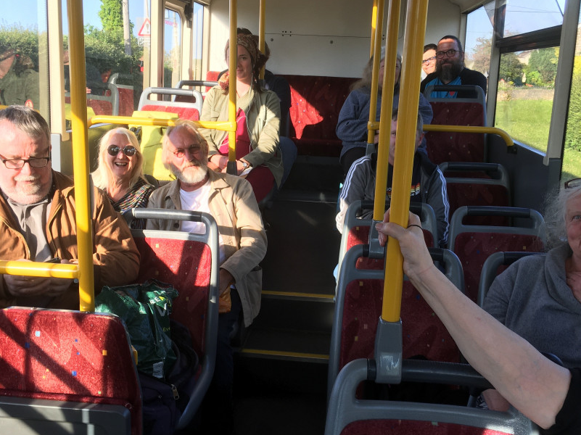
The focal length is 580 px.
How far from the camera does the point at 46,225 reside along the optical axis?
2.22m

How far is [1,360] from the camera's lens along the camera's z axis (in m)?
1.57

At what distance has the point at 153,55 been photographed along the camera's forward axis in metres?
6.43

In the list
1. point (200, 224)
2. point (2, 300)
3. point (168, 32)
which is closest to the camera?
point (2, 300)

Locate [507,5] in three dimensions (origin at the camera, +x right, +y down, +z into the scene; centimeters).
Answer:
(202, -198, 534)

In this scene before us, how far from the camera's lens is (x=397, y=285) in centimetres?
120

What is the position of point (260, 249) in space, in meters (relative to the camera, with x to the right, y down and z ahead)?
(-0.15, 0.16, 2.85)

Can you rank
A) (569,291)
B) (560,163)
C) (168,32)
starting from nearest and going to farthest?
1. (569,291)
2. (560,163)
3. (168,32)

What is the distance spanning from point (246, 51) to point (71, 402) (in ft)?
11.5

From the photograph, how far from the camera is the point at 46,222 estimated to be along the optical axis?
87.6 inches

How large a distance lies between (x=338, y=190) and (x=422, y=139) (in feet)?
7.00

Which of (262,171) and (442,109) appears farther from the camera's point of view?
(442,109)

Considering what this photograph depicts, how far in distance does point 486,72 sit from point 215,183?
4187 mm

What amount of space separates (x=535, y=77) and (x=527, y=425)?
3.80m

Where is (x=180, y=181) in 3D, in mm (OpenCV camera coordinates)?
(-574, -189, 3030)

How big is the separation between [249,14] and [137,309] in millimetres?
6952

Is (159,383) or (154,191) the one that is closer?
(159,383)

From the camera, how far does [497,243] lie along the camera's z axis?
2.88 meters

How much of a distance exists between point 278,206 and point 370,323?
3016 millimetres

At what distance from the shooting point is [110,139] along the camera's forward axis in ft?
10.4

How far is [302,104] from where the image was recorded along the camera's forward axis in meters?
7.63

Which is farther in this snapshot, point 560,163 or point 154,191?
point 560,163

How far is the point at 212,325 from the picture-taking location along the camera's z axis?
2460 mm
